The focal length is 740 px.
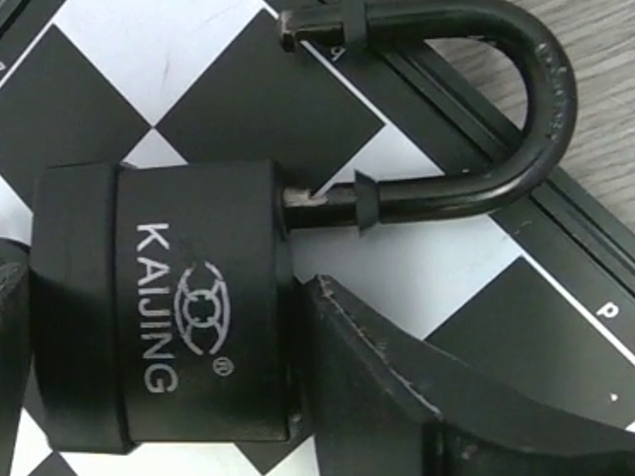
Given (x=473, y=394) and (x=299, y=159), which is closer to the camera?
(x=473, y=394)

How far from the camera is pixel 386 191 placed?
5.74 inches

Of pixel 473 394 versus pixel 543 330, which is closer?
pixel 473 394

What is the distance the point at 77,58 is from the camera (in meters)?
0.161

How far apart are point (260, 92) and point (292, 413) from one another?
6.6 cm

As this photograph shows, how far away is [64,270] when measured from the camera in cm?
13.3

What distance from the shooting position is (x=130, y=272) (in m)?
0.132

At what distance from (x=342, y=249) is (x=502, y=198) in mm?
33

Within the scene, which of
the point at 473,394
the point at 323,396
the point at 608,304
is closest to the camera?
the point at 473,394

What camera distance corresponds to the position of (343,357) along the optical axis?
0.373ft

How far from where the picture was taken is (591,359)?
0.151 m

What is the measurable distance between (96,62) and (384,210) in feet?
0.238

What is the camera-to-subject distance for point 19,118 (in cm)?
16.4

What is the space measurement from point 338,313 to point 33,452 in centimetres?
9.4

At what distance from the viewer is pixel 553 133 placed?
140mm

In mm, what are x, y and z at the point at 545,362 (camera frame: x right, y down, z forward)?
(42, 24, 152)

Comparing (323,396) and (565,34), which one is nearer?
(323,396)

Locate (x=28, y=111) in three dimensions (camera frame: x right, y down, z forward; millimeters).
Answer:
(-68, -30, 164)

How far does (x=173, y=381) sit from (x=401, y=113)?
69 mm

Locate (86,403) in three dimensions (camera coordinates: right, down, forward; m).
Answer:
(-0.043, 0.031, 0.134)

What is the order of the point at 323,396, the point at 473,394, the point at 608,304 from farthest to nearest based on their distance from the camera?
the point at 608,304
the point at 323,396
the point at 473,394

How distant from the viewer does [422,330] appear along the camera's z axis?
15.5 cm

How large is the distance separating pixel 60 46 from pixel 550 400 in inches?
5.01
